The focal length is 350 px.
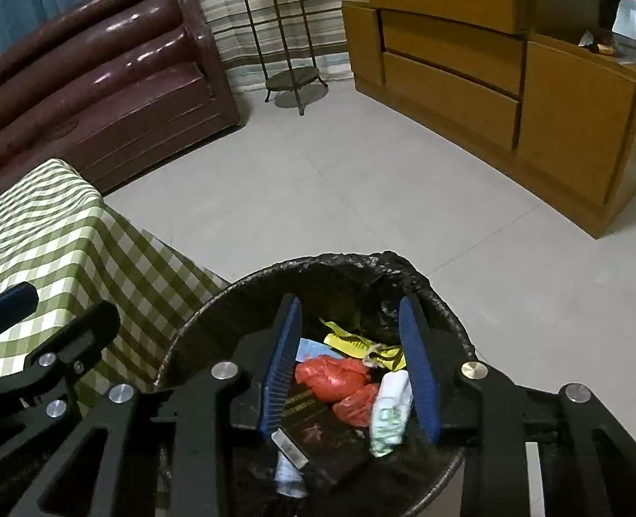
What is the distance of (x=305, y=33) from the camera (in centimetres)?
156.5

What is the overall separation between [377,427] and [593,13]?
1.270 m

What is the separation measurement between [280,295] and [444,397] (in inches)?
9.28

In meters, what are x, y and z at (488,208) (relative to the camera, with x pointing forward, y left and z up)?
(0.937, -0.502, 0.139)

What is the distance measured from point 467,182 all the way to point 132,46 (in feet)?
6.206

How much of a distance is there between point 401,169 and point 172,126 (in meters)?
1.063

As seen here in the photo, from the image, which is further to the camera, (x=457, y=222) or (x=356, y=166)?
(x=356, y=166)

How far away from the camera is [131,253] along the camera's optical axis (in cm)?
29.0

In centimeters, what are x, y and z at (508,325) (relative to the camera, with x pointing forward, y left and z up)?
(69.8, -42.4, -16.1)

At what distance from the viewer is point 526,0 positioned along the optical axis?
1.807ft

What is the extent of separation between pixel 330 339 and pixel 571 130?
798 millimetres

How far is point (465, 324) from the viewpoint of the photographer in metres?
0.734

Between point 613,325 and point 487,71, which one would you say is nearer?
point 613,325

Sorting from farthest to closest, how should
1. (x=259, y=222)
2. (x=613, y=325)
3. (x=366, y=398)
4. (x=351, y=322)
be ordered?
(x=259, y=222), (x=613, y=325), (x=351, y=322), (x=366, y=398)

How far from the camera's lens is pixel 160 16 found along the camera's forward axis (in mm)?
1480

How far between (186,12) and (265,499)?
6.730 feet

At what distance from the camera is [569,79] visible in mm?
574

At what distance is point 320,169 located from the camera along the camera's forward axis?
124.5 centimetres

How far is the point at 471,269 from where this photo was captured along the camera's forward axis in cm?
82.2

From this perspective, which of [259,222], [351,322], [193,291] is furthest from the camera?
[259,222]

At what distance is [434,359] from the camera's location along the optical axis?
85 mm

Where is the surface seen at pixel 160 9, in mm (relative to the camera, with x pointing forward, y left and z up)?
(1456, 938, 1349)

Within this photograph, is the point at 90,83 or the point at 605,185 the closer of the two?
the point at 605,185
